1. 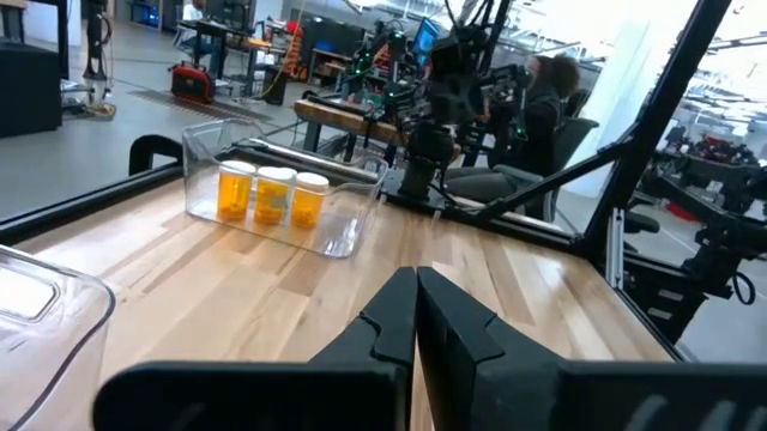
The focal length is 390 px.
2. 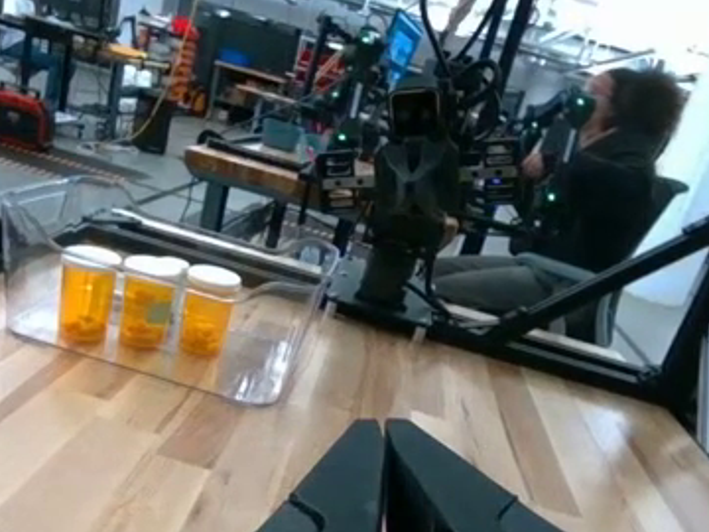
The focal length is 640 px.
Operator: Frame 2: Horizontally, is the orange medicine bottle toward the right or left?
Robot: left
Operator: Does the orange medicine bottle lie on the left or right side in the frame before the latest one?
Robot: left
